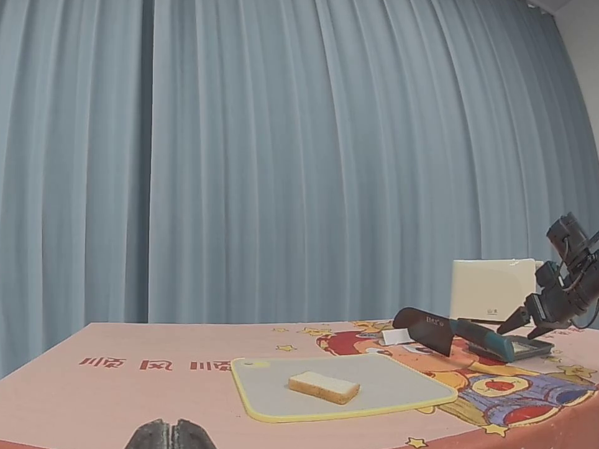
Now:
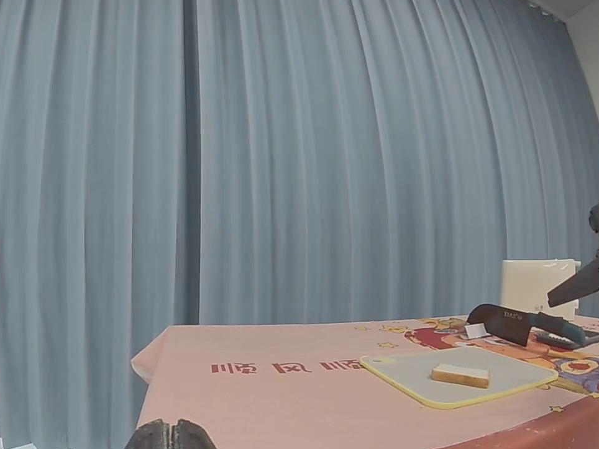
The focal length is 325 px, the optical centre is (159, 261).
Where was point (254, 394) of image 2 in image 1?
[95, 385]
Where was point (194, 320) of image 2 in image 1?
[145, 318]
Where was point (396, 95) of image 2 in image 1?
[359, 92]
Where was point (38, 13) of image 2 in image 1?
[7, 22]
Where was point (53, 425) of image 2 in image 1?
hidden
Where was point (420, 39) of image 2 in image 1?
[388, 33]
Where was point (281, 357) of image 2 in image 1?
[161, 355]
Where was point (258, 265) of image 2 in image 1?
[207, 265]
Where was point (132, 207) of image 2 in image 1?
[86, 209]
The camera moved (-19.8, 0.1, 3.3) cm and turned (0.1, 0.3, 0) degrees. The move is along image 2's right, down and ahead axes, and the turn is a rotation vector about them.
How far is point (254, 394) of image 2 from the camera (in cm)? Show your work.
Same point in image 1: (95, 385)
Lens distortion: too large to triangulate
Estimated depth ≈ 36.5 cm
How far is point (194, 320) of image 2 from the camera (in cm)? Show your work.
Same point in image 1: (145, 318)
Lens distortion: small
With the camera's turn undone = (145, 318) rotated by (-0.1, -0.3, 0) degrees = (143, 319)
Shift in x = 143 − 194 = -51 px
Pixels from centre = 143 − 159 = -16 px
Depth = (focal length × move right − pixels from centre × move ahead) ÷ shift = (325 × (-19.8) − (-16) × 3.3) ÷ (-51) = (-6435 − (-52.8)) ÷ (-51) = -6382.2 ÷ (-51) = 125.1 cm
